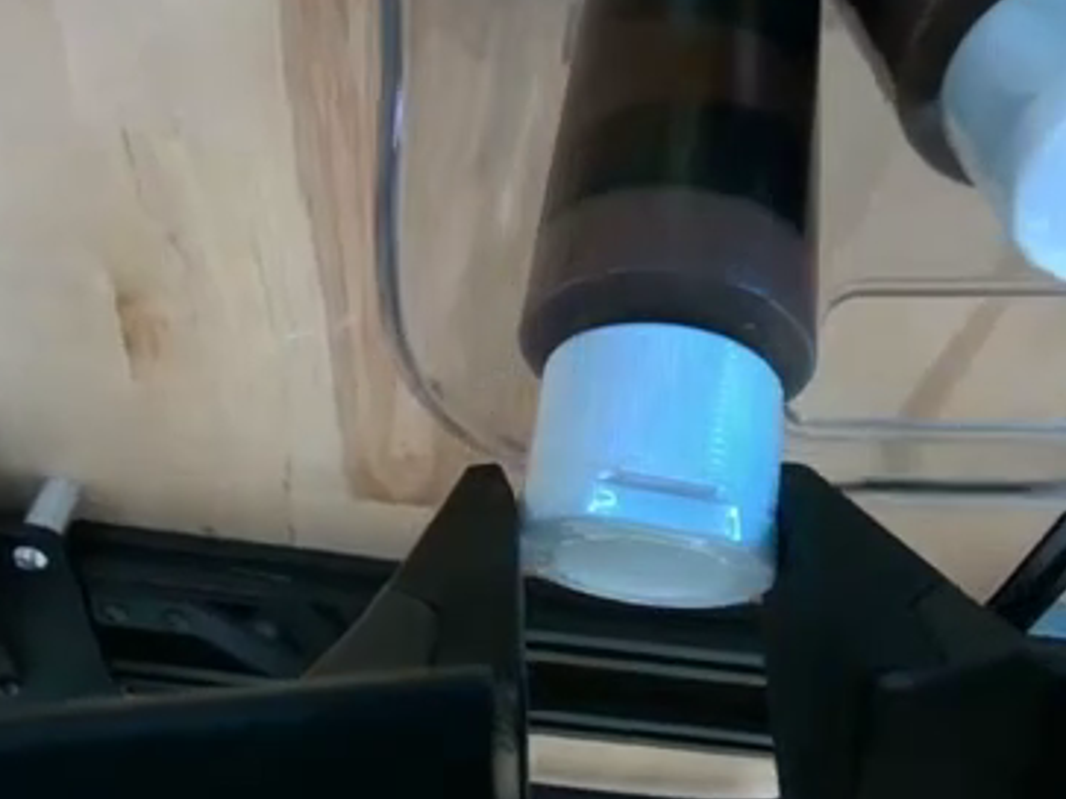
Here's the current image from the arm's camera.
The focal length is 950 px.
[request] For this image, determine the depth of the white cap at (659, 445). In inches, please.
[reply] 3.6 inches
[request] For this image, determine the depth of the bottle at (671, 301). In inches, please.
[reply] 3.9 inches
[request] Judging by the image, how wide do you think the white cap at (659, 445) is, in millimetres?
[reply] 25 millimetres
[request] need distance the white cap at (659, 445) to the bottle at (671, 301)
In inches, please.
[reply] 0.6 inches
